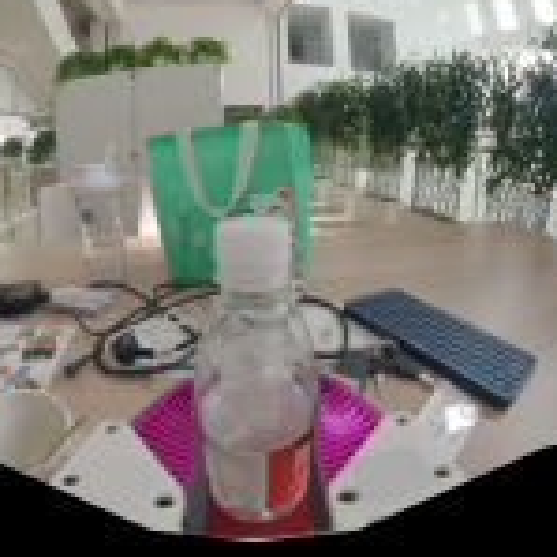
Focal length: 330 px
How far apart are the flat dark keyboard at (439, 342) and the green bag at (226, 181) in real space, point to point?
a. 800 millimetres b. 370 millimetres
b
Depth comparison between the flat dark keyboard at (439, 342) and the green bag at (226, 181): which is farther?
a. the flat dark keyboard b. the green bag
b
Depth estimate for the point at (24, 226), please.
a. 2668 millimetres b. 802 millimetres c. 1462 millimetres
a
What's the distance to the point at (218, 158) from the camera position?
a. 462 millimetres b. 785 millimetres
a
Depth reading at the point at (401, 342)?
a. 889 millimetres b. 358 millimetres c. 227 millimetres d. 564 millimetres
b
